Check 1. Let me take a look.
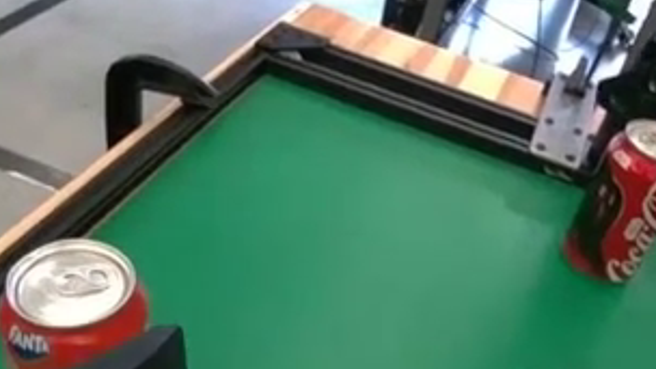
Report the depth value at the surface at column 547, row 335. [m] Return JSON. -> {"answer_m": 0.512}
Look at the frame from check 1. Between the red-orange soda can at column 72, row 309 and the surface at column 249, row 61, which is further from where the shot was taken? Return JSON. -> {"answer": "surface at column 249, row 61"}
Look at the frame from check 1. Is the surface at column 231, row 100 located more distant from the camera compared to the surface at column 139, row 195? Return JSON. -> {"answer": true}
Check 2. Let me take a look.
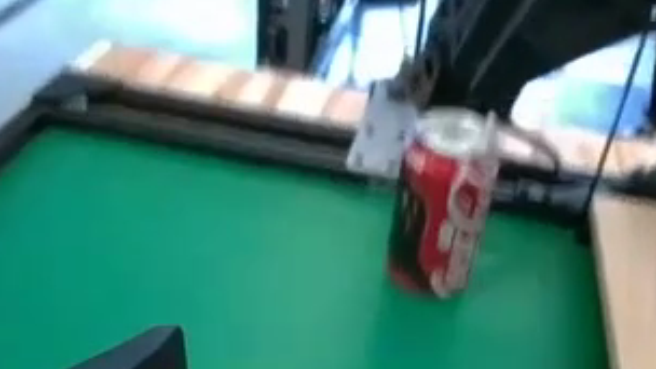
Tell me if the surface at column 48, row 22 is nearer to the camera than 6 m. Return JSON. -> {"answer": true}
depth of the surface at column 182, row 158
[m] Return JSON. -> {"answer_m": 0.642}
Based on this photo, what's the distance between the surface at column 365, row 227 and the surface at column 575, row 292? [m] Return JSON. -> {"answer_m": 0.177}
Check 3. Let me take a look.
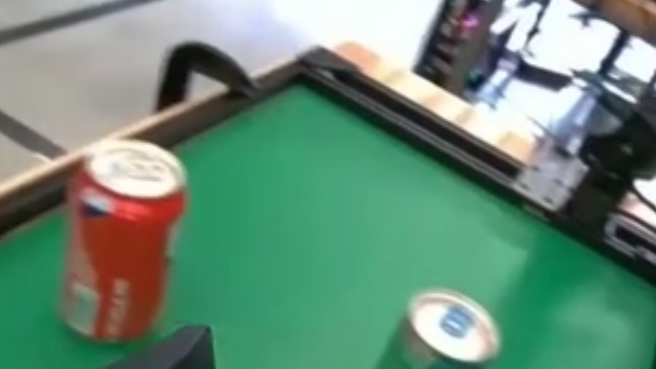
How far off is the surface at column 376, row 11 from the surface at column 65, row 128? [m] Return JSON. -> {"answer_m": 1.925}
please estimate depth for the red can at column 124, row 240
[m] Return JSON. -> {"answer_m": 0.394}
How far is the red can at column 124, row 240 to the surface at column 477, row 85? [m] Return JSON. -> {"answer_m": 2.235}
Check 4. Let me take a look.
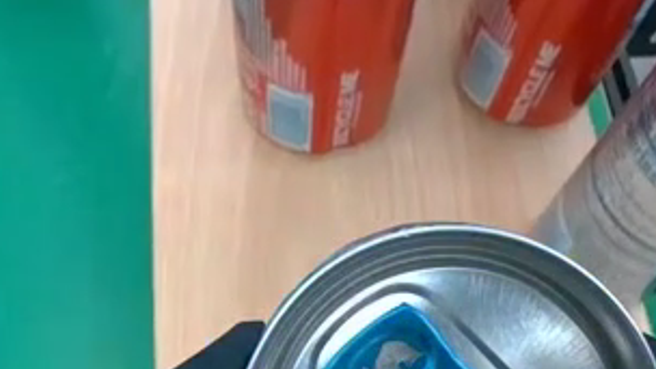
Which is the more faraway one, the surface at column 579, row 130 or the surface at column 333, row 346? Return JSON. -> {"answer": "surface at column 579, row 130"}
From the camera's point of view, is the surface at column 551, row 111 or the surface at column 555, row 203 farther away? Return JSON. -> {"answer": "surface at column 551, row 111"}
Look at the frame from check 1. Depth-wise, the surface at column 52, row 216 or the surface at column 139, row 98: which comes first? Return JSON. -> {"answer": "surface at column 52, row 216"}
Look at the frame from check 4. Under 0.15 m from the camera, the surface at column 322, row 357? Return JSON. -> {"answer": true}
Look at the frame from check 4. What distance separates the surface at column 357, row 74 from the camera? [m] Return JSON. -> {"answer_m": 0.246}
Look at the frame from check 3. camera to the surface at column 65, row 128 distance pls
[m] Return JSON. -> {"answer_m": 1.871}
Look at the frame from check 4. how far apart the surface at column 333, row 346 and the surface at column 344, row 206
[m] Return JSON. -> {"answer_m": 0.202}
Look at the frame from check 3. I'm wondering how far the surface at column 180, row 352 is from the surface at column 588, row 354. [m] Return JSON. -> {"answer_m": 0.585}
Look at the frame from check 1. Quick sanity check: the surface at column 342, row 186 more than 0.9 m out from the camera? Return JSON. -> {"answer": false}
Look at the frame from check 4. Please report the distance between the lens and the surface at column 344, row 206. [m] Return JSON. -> {"answer_m": 0.291}
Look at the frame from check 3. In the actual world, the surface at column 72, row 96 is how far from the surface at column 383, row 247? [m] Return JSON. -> {"answer_m": 1.590}
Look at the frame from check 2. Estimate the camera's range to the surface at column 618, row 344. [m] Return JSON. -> {"answer_m": 0.429}
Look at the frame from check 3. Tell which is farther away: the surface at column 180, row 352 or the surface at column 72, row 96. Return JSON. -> {"answer": "surface at column 72, row 96"}
